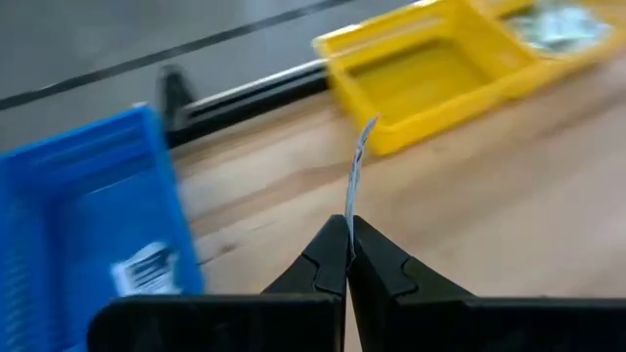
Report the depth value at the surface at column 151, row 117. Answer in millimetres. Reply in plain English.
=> Seen from the camera, the surface at column 151, row 117 lies at a depth of 230 millimetres.
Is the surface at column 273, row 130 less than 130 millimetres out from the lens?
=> no
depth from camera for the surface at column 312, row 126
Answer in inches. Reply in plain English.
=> Looking through the camera, the surface at column 312, row 126 is about 11.7 inches away.
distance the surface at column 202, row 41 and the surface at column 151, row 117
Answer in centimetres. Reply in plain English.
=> The distance of the surface at column 202, row 41 from the surface at column 151, row 117 is about 151.5 centimetres.
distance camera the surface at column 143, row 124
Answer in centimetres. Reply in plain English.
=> Seen from the camera, the surface at column 143, row 124 lies at a depth of 23.8 centimetres.
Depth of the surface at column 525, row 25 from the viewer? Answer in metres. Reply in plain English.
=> The camera sees the surface at column 525, row 25 at a depth of 0.314 metres.
